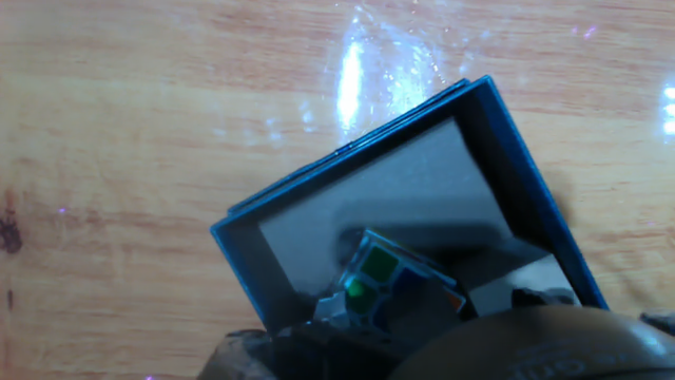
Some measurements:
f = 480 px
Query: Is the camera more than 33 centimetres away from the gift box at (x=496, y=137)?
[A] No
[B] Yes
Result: [A] No
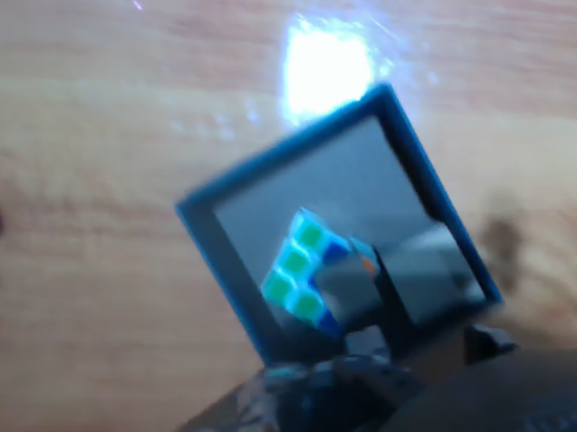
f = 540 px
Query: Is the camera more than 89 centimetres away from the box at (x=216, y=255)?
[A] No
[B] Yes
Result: [A] No
